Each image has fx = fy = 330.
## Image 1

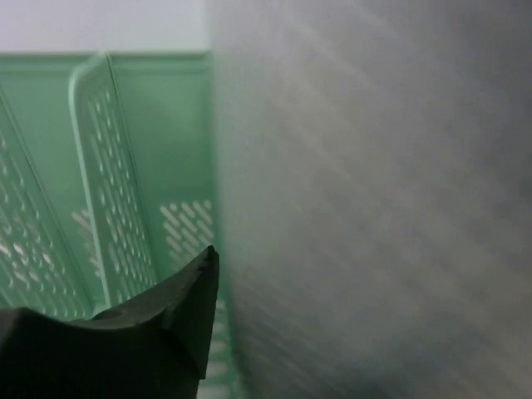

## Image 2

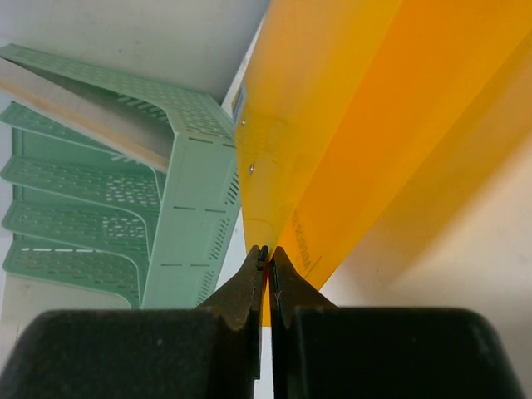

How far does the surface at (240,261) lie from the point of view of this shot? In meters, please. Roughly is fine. 0.38m
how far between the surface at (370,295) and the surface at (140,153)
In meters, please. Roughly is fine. 0.25m
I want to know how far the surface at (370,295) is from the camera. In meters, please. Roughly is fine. 0.19m
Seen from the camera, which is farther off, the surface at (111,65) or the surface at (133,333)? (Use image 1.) The surface at (111,65)
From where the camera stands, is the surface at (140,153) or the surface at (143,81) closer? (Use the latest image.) The surface at (140,153)
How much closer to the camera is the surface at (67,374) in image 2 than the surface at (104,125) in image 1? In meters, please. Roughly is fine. 0.18m
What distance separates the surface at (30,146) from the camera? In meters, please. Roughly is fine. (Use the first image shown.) 0.25m
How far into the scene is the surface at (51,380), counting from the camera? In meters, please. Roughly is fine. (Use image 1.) 0.04m
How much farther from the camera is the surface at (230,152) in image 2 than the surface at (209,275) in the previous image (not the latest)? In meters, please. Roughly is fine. 0.22m
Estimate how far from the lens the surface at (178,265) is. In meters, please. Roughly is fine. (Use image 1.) 0.35m
